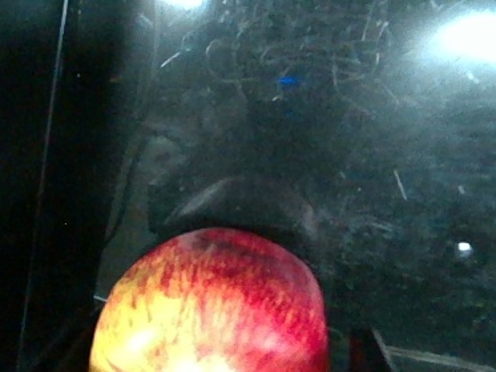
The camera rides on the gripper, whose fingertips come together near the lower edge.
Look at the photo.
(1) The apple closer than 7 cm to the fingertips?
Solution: Yes
